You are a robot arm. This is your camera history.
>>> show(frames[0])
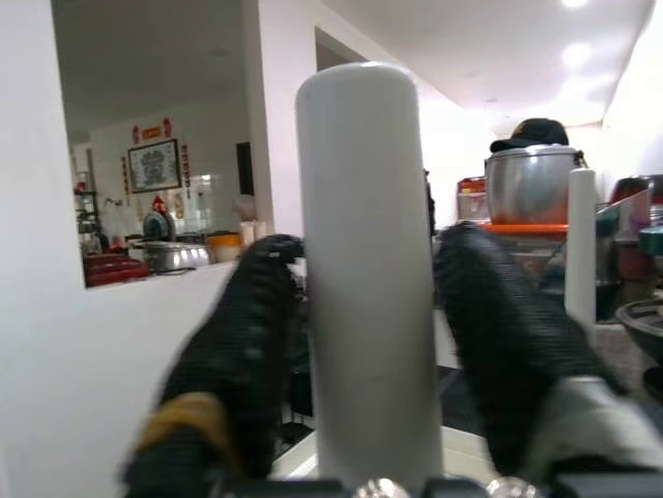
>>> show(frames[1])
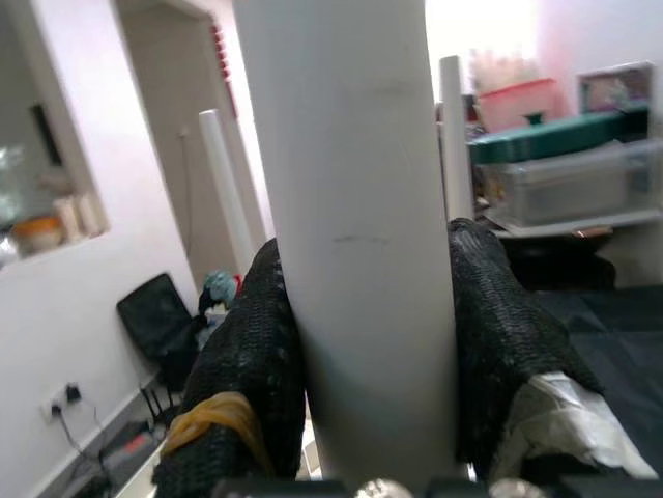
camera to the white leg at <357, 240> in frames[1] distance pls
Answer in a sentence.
The white leg at <357, 240> in frames[1] is at a depth of 61 millimeters.
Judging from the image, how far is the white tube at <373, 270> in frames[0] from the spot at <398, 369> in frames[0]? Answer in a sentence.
The vector from the white tube at <373, 270> in frames[0] to the spot at <398, 369> in frames[0] has a length of 21 millimeters.
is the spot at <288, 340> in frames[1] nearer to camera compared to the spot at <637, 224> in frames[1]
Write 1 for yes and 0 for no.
1
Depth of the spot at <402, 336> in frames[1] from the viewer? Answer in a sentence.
Measured from the camera, the spot at <402, 336> in frames[1] is 63 millimeters away.
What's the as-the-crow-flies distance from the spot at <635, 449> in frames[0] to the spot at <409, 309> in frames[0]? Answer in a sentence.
The segment joining the spot at <635, 449> in frames[0] and the spot at <409, 309> in frames[0] has a length of 44 millimeters.
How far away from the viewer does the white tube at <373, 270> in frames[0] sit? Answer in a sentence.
The range from the camera to the white tube at <373, 270> in frames[0] is 87 millimeters.
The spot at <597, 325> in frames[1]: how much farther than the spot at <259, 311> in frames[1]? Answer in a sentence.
Along the optical axis, the spot at <597, 325> in frames[1] is offset behind the spot at <259, 311> in frames[1] by 600 millimeters.
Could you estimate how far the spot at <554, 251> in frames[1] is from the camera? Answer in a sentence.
The spot at <554, 251> in frames[1] is at a depth of 880 millimeters.
